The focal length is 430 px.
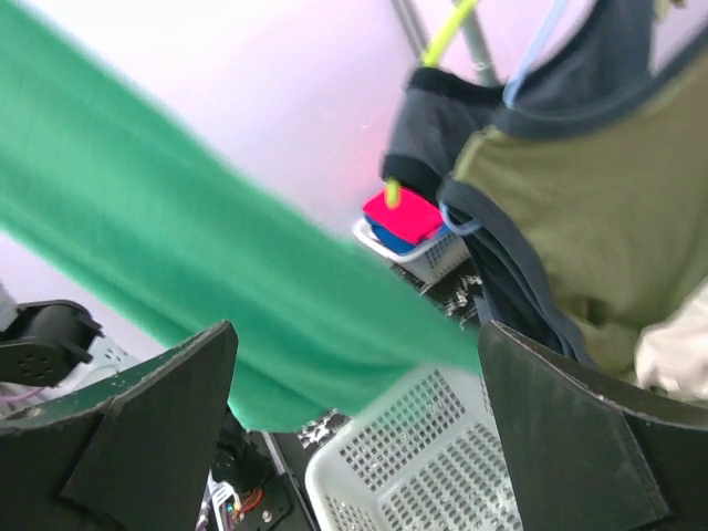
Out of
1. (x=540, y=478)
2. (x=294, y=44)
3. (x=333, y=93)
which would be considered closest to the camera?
(x=540, y=478)

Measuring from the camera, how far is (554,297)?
13.46 inches

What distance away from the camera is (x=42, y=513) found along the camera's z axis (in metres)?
0.062

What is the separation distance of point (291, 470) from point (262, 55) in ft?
2.387

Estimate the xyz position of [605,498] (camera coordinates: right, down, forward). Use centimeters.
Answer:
(4.1, 3.8, 7.2)

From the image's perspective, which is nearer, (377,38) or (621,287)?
(621,287)

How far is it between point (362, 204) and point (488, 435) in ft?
1.896

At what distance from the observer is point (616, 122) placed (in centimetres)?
29.4

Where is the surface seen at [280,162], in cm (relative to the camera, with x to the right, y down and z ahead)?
(-15.7, -21.8, 87.2)

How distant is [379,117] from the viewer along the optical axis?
0.933m

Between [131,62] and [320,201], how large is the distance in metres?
0.419

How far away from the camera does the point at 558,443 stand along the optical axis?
3.48 inches

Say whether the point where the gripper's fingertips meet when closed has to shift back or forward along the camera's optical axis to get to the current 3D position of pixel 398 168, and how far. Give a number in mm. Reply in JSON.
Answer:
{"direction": "forward", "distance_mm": 130}

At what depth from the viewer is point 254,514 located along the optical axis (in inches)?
25.05

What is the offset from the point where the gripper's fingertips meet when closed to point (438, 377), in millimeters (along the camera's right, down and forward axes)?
(106, 120, 413)

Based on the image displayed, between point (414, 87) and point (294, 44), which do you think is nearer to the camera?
point (414, 87)

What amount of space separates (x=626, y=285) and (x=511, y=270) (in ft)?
0.489

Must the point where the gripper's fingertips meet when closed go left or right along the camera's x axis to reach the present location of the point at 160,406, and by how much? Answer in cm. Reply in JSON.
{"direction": "left", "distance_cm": 4.1}

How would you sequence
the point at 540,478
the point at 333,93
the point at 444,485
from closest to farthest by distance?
the point at 540,478, the point at 444,485, the point at 333,93

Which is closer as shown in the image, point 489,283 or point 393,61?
point 489,283

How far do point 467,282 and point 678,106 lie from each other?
20.32 inches

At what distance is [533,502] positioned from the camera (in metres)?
0.102

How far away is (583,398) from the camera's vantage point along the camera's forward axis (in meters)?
0.079

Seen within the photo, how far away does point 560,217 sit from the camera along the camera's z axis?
1.024ft

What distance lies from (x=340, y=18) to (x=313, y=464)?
0.790m

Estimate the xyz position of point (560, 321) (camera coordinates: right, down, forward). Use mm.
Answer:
(164, 42, 351)

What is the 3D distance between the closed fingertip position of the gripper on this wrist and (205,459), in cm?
6.0
